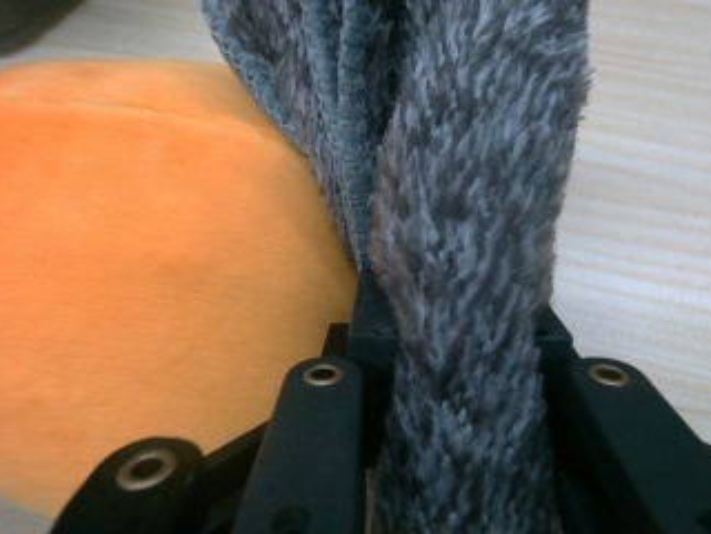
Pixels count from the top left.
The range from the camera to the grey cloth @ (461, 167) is 71 mm.
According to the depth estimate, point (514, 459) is 67 mm from the camera.
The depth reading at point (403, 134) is 77 mm.
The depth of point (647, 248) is 183 mm.
